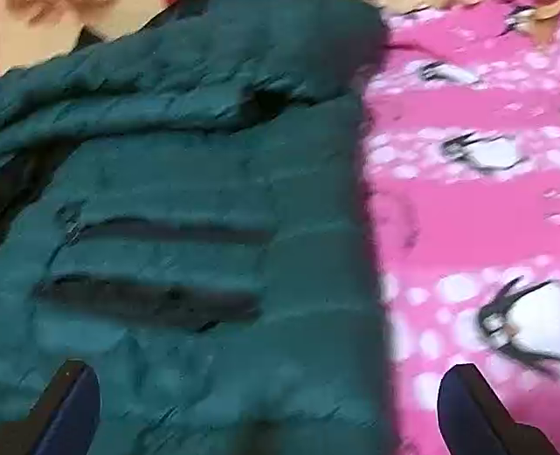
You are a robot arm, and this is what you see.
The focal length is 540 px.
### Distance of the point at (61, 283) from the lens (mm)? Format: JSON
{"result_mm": 247}

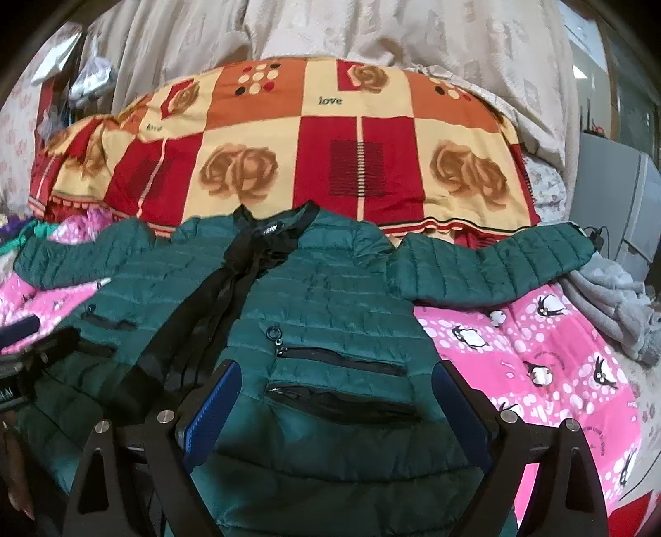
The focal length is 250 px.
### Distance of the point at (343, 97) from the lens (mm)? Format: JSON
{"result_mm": 484}

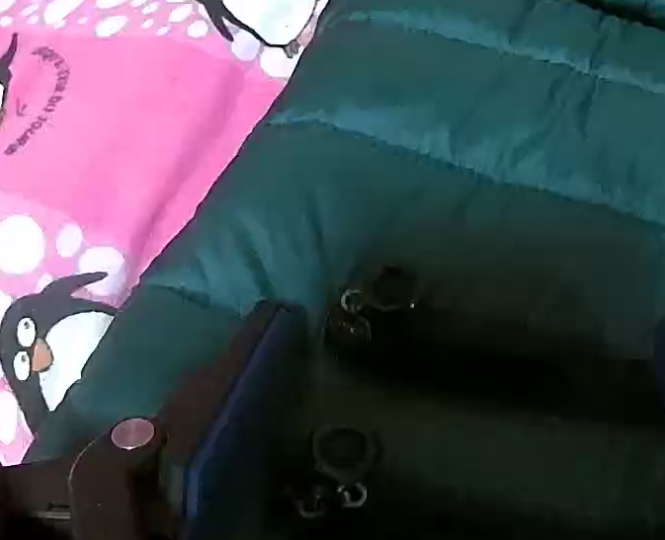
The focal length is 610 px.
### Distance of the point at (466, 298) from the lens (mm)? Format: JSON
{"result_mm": 127}

